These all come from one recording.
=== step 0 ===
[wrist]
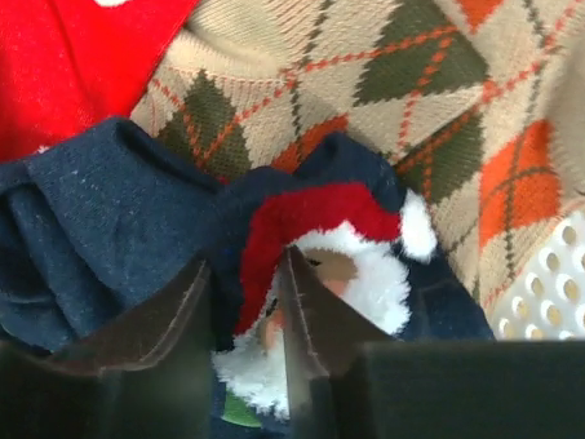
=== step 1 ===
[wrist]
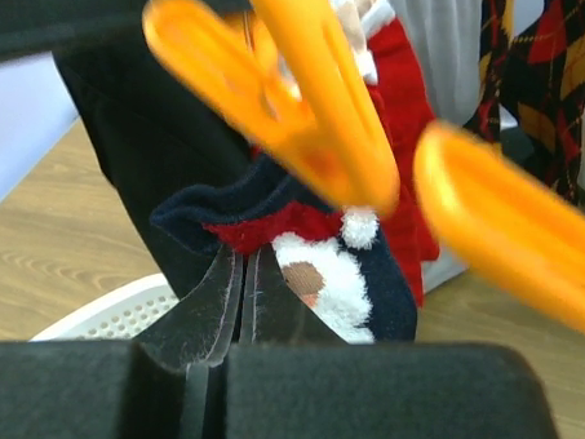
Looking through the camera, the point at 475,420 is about 32 millimeters away.
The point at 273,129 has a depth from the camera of 95 millimeters.
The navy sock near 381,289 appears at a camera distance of 152 millimeters.
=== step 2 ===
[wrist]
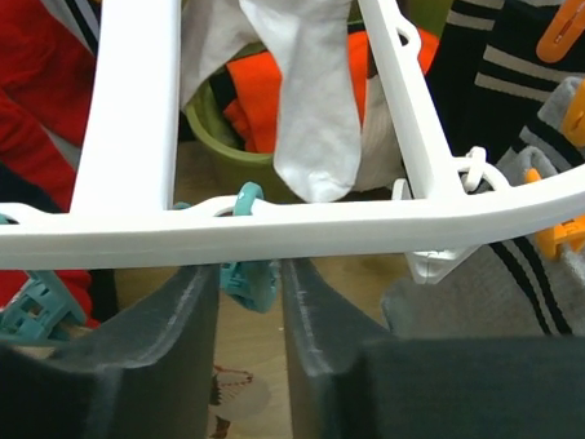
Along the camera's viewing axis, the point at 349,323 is 89 millimeters out.
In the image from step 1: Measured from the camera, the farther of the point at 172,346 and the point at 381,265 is the point at 381,265.
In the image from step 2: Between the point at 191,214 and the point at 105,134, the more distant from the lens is the point at 105,134.
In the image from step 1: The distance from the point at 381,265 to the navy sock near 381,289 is 7 millimeters.
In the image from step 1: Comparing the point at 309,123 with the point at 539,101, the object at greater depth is the point at 539,101.
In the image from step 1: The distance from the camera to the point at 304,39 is 75 millimeters.
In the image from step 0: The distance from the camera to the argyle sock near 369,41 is 129 millimeters.
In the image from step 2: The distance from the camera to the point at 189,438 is 98 millimeters.
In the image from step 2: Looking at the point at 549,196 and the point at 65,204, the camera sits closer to the point at 549,196.
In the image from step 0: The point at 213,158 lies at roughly 155 millimeters from the camera.
